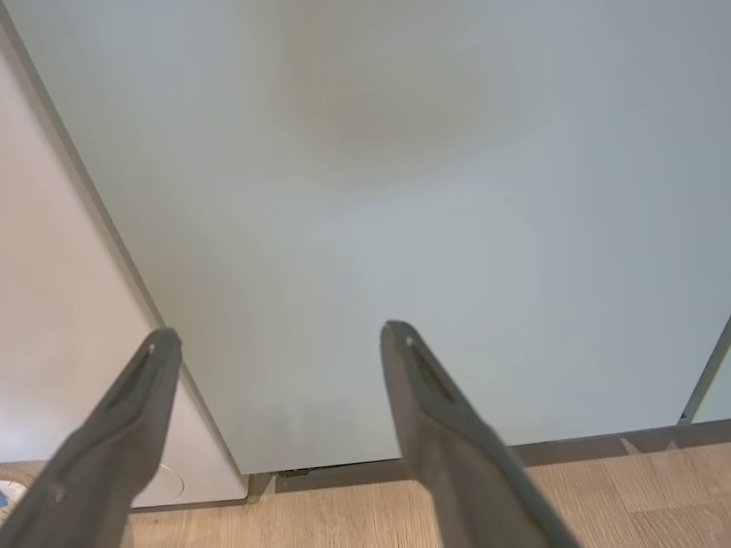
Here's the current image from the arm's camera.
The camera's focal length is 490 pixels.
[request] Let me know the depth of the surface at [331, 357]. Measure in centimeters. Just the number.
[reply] 37.9
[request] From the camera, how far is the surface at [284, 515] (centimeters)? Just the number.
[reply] 52.5
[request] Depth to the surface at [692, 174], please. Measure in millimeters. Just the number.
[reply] 317
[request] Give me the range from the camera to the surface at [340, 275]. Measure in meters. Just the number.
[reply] 0.328
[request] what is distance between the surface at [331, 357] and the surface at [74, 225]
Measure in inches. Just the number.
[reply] 8.1
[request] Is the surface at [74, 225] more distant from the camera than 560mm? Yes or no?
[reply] No
